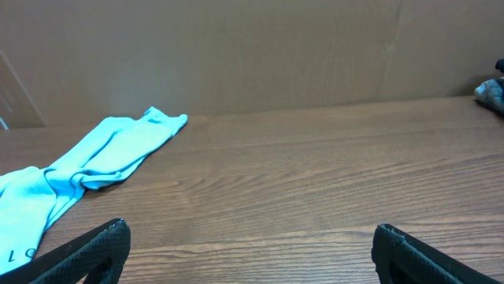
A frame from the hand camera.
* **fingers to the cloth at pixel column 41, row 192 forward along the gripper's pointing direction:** 9 in
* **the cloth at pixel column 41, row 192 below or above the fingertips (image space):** above
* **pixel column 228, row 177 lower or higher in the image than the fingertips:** higher
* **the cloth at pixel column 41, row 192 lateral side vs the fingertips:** left
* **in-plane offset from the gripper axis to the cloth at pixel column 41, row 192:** 12 in to the left, 6 in down
